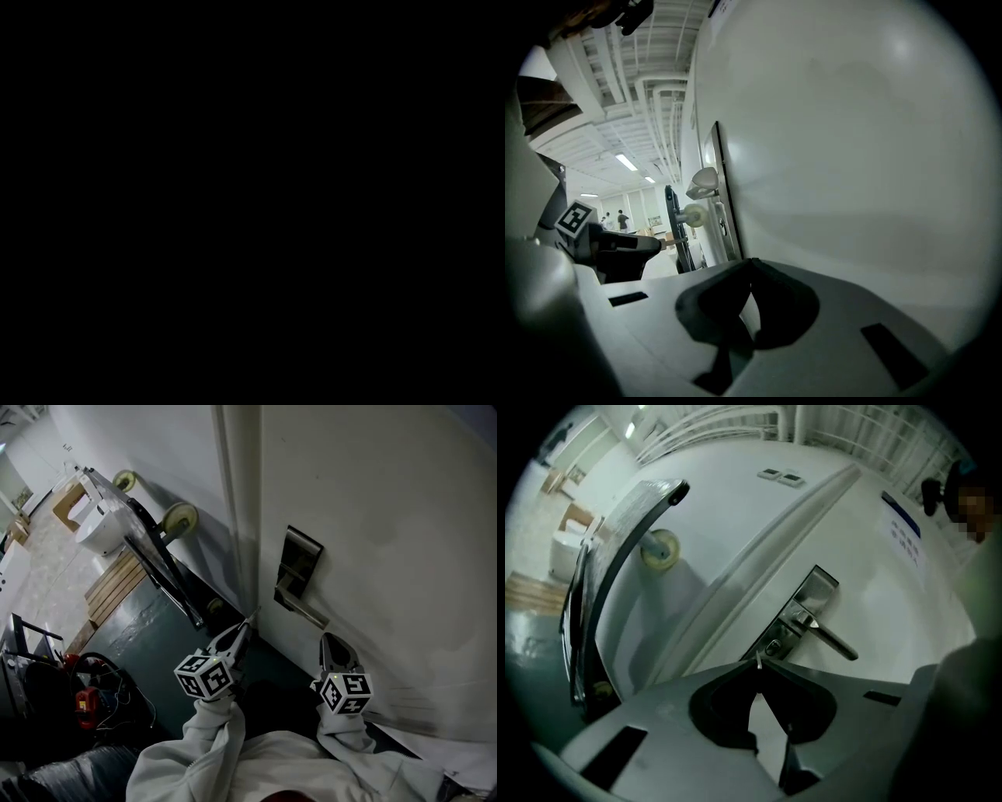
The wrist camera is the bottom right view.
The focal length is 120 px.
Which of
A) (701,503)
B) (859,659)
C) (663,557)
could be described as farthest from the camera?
(701,503)

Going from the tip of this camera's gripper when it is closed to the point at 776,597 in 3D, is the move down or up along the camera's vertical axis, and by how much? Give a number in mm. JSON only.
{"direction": "up", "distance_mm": 63}

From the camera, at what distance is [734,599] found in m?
0.265

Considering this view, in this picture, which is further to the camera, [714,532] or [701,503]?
[701,503]

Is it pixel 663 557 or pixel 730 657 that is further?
pixel 663 557

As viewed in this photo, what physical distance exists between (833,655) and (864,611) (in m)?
0.129

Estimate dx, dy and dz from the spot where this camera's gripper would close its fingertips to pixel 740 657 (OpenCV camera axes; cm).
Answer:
(-3.9, 6.1, 12.0)

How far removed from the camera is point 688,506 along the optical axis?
38.2cm

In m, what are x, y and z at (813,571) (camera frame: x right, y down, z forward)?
(0.126, -0.068, 0.236)

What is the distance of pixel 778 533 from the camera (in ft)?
0.917

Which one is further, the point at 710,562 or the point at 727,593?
the point at 710,562

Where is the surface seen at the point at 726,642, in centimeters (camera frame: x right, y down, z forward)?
(-6.2, 8.5, 24.1)

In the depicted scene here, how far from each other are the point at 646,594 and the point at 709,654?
1.148 feet

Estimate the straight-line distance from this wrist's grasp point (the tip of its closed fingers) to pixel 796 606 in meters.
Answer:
0.144

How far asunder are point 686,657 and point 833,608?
0.366m

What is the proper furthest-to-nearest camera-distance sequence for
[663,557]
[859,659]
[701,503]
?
[701,503]
[663,557]
[859,659]

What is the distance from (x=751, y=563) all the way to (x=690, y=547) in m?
0.229

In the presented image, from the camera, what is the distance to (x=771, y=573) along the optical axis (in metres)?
0.260

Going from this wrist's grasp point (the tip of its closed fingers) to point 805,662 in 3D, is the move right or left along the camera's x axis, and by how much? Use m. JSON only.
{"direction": "right", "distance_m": 0.096}

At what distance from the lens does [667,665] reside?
0.260 m

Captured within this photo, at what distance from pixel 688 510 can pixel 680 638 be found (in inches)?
19.42

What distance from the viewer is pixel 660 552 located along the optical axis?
0.273 meters

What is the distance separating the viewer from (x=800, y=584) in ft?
0.783

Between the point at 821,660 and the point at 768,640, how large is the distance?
125 mm

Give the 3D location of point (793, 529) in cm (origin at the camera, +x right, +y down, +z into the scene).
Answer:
(10.0, -19.4, 27.4)

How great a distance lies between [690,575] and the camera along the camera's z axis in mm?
316

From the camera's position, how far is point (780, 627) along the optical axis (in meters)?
0.223
